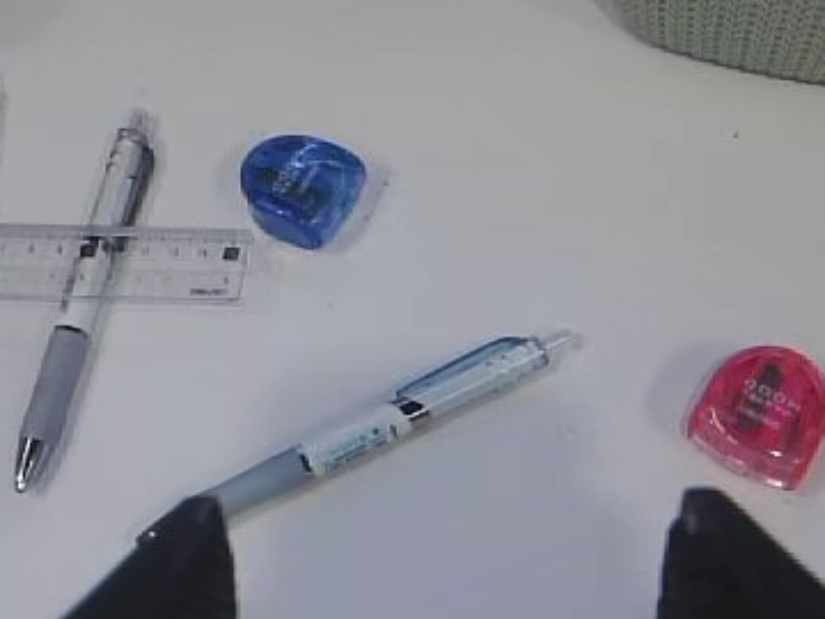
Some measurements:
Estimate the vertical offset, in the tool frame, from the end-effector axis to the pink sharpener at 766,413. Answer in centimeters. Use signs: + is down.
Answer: +10.0
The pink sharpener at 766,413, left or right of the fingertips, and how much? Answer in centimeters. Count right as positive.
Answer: +10.1
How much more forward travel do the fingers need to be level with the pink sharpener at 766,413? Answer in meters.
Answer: 0.190
